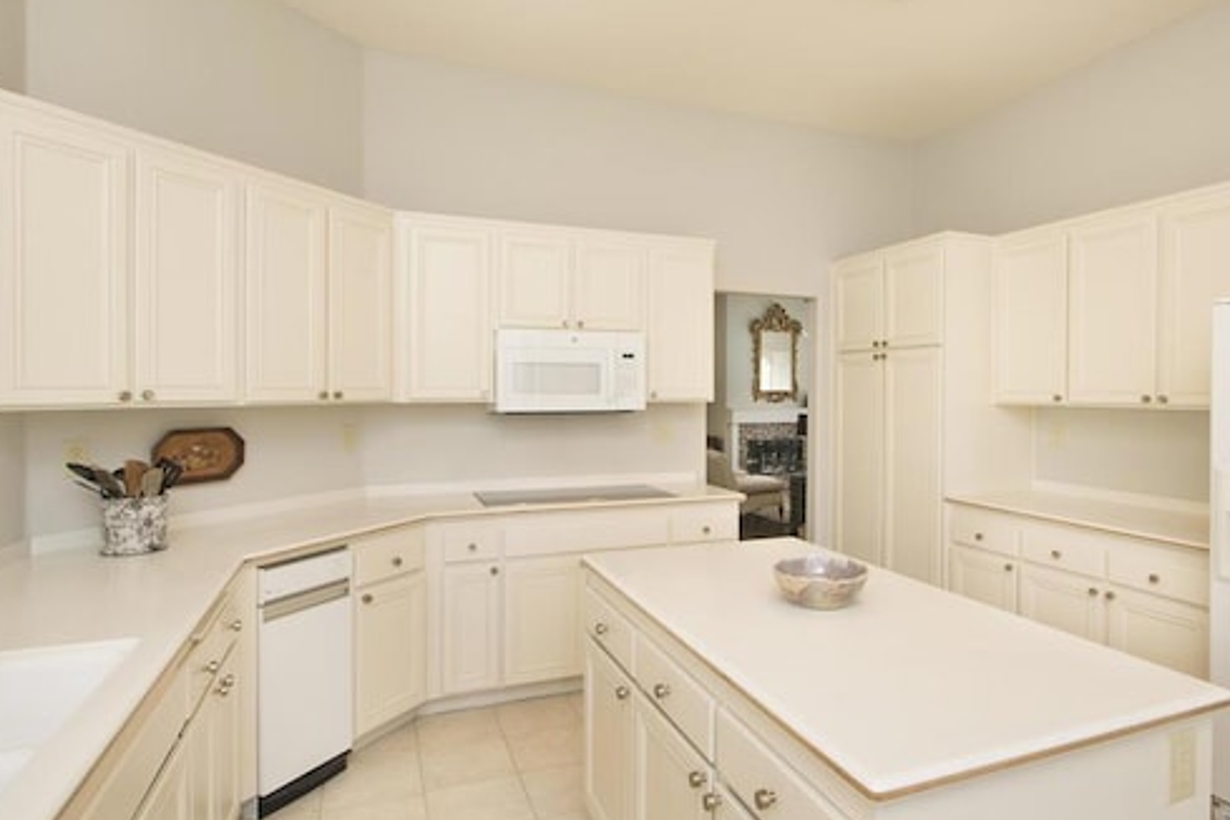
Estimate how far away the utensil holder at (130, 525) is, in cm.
232.8
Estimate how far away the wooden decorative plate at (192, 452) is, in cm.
284.4
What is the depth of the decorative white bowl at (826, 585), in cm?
180.2
